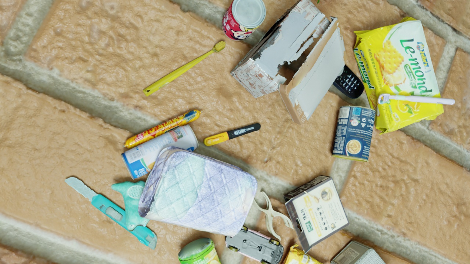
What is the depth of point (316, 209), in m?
0.674
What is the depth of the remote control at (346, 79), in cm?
74.1
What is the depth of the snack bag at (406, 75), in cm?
75.4
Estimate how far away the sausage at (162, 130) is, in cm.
64.3
